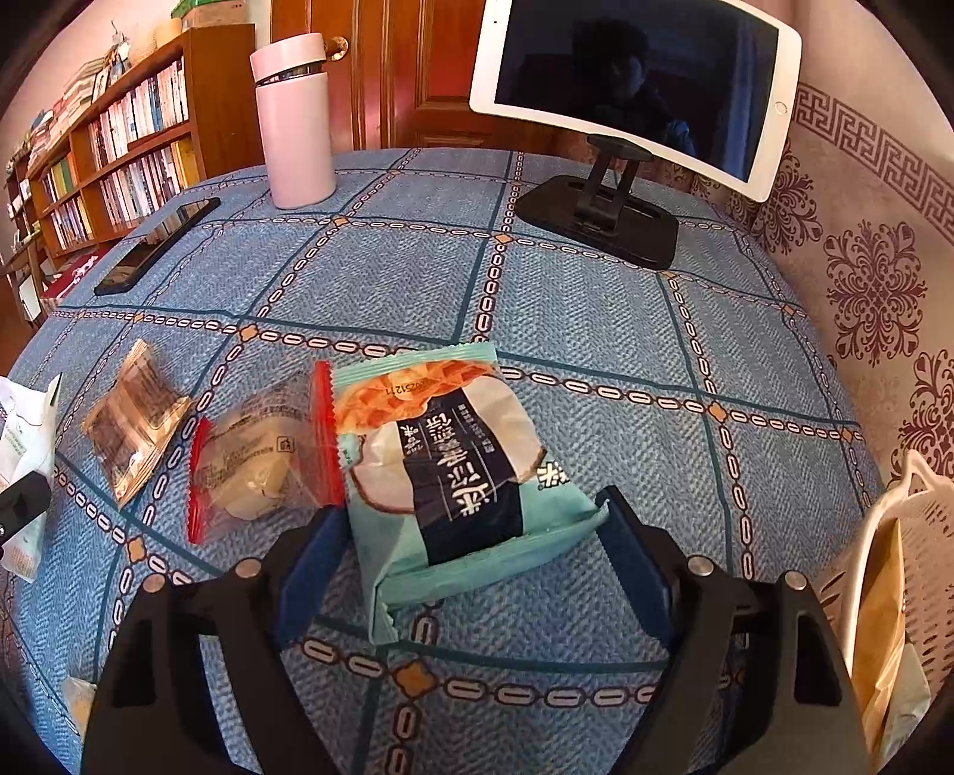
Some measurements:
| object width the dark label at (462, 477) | 0.028 meters |
